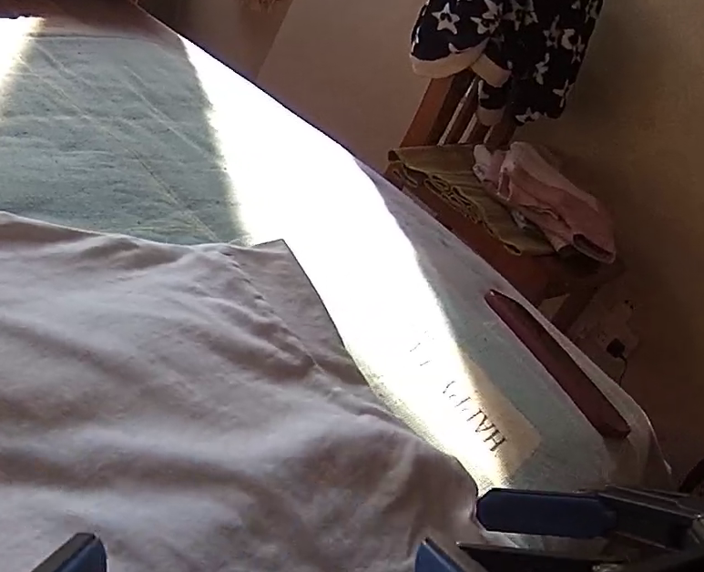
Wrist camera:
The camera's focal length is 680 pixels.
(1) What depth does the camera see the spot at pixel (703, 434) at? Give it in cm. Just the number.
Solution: 135.0
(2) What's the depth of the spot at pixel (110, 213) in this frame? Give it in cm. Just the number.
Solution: 38.3
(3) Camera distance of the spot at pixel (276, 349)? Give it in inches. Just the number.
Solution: 12.0
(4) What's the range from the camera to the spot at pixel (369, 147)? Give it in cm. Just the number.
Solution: 175.4
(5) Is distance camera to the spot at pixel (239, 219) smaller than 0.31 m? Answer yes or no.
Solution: No.
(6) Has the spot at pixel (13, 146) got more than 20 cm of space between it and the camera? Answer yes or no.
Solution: Yes.
